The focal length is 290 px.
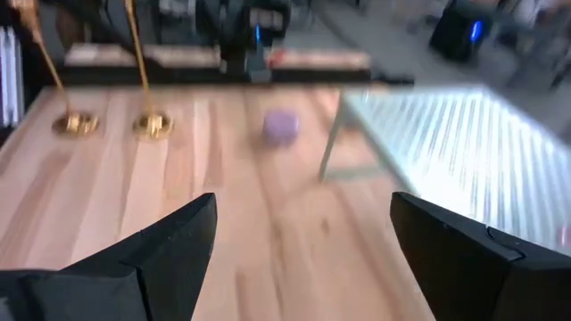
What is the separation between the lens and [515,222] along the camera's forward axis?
23.7 cm

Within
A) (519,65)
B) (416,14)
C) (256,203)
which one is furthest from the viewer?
(416,14)

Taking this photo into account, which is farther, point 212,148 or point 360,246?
point 212,148

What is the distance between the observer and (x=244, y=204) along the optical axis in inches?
15.77

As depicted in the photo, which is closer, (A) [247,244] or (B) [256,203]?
(A) [247,244]

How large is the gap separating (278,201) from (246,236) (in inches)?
2.82

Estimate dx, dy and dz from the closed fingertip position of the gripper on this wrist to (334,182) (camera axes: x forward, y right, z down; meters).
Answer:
(0.342, 0.067, 0.018)

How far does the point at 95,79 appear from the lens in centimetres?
55.2

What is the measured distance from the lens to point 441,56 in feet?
10.244

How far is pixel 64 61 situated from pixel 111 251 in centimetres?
69.1

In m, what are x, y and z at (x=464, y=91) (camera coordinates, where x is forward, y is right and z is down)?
(0.405, 0.254, -0.094)

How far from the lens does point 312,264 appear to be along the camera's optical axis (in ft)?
1.144

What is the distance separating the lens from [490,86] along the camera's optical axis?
2717 mm

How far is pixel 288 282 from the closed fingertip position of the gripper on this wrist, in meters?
0.251

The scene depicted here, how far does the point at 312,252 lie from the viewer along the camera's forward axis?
1.180 feet

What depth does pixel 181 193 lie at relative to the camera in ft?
1.311

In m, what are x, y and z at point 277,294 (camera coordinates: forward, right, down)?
(0.317, -0.008, 0.149)

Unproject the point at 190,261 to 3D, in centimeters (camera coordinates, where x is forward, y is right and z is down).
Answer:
(8.1, -2.6, 2.9)

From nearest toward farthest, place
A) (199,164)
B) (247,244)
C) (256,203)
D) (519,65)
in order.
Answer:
(247,244) < (256,203) < (199,164) < (519,65)

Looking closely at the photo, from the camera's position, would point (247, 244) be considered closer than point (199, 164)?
Yes

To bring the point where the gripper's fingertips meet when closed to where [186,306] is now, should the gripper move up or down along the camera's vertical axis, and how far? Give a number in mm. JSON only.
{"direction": "down", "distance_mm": 22}

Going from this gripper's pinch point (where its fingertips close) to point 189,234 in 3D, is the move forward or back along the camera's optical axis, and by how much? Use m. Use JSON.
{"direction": "back", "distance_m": 0.030}

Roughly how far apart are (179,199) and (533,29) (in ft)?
11.163

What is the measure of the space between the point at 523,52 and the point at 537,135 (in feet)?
10.591

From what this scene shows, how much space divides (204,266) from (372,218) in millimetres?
354

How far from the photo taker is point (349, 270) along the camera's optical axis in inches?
13.73

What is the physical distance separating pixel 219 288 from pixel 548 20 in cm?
348.2
